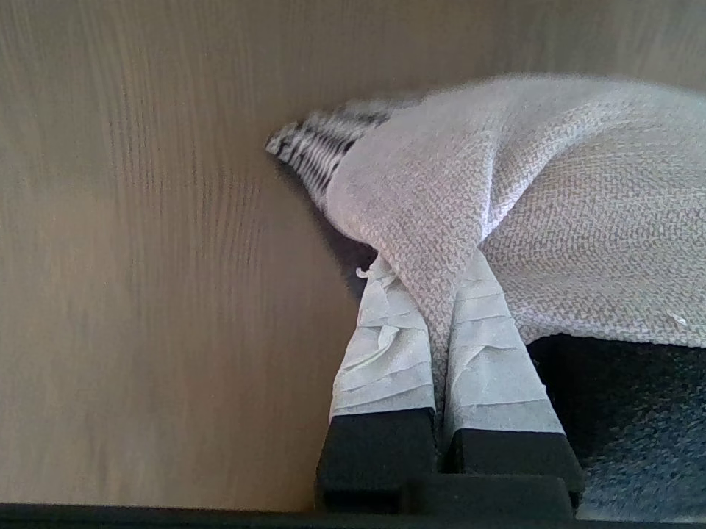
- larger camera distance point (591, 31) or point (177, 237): Point (591, 31).
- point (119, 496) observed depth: 19.4 inches.
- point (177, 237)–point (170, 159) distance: 2.8 inches.
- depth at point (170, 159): 17.8 inches.
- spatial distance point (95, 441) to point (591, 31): 28.5 inches.
